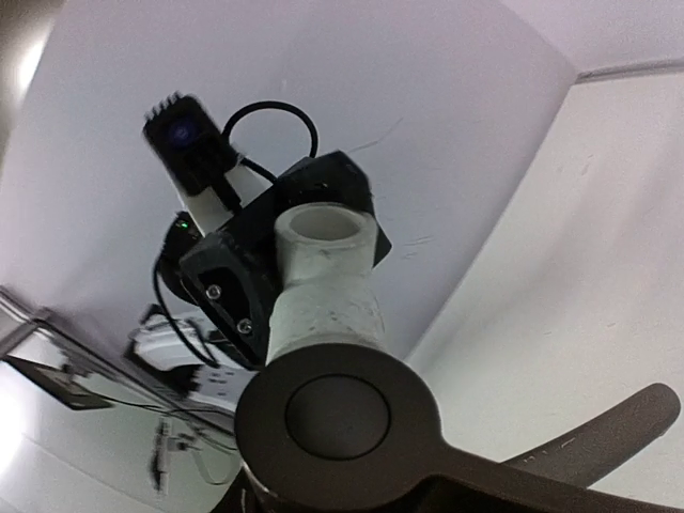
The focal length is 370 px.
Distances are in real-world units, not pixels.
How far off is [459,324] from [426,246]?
15.5cm

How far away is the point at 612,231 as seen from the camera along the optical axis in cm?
37.2

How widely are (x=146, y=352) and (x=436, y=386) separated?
0.448m

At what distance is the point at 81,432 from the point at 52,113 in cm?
139.8

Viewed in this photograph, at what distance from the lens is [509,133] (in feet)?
2.011

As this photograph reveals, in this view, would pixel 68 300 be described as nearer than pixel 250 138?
No

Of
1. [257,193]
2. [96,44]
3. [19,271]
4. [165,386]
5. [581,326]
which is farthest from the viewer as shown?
[19,271]

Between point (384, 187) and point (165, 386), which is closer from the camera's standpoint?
point (165, 386)

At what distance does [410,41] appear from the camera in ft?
1.845

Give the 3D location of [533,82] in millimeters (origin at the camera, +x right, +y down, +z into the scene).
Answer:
(386, -337, 587)

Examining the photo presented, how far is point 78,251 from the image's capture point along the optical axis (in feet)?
2.069

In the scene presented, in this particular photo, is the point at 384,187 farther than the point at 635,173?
Yes

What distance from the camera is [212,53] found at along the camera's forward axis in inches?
21.59

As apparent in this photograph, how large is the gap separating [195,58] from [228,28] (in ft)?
0.256

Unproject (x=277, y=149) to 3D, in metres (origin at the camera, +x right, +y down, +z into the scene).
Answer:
(-0.097, -0.184, 0.604)

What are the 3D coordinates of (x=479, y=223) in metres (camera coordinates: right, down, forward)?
(0.274, -0.063, 0.659)

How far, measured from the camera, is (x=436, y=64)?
22.66 inches

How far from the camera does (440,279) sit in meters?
0.687

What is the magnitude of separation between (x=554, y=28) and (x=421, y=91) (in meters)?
0.303

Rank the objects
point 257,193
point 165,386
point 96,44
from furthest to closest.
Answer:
point 96,44 → point 165,386 → point 257,193

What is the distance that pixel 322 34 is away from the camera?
55.3cm

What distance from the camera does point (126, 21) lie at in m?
0.512

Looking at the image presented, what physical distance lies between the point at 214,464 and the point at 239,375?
927mm
